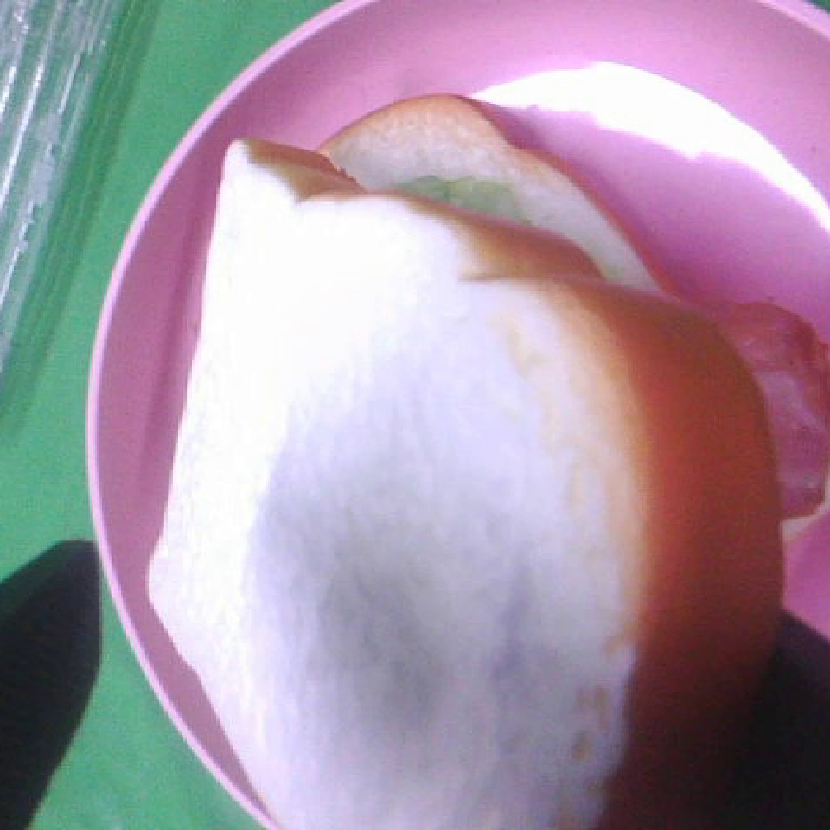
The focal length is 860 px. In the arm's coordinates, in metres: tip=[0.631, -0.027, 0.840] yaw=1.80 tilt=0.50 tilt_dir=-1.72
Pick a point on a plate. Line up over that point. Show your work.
Plate: pixel (753, 139)
Going straight down, the gripper lands at: (546, 454)
Error right in the picture: about 0.038 m
Error up in the picture: about 0.069 m
Picture right, in the arm's axes = (cos(yaw), sin(yaw)) = (cos(1.80), sin(1.80)) = (-0.227, 0.974)
Picture up, in the arm's axes = (-sin(yaw), cos(yaw)) = (-0.974, -0.227)
Move = error right * picture right + error up * picture up = 0.038 * (-0.227, 0.974) + 0.069 * (-0.974, -0.227) = (-0.076, 0.021) m
Target = tip + move = (0.631, -0.027) + (-0.076, 0.021) = (0.555, -0.006) m
Length of the move = sqrt((-0.076)^2 + 0.021^2) = 0.079 m
Lined up before the move (within 0.02 m)? 0.079 >= 0.02, so no
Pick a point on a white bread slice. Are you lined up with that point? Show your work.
White bread slice: pixel (441, 137)
Going straight down, the gripper lands at: (546, 454)
Error right in the picture: about -0.024 m
Error up in the picture: about 0.070 m
Picture right, in the arm's axes = (cos(yaw), sin(yaw)) = (cos(1.80), sin(1.80)) = (-0.227, 0.974)
Picture up, in the arm's axes = (-sin(yaw), cos(yaw)) = (-0.974, -0.227)
Move = error right * picture right + error up * picture up = -0.024 * (-0.227, 0.974) + 0.070 * (-0.974, -0.227) = (-0.063, -0.039) m
Target = tip + move = (0.631, -0.027) + (-0.063, -0.039) = (0.568, -0.066) m
Length of the move = sqrt((-0.063)^2 + (-0.039)^2) = 0.074 m
Lined up (within 0.02 m)? 0.074 >= 0.02, so no
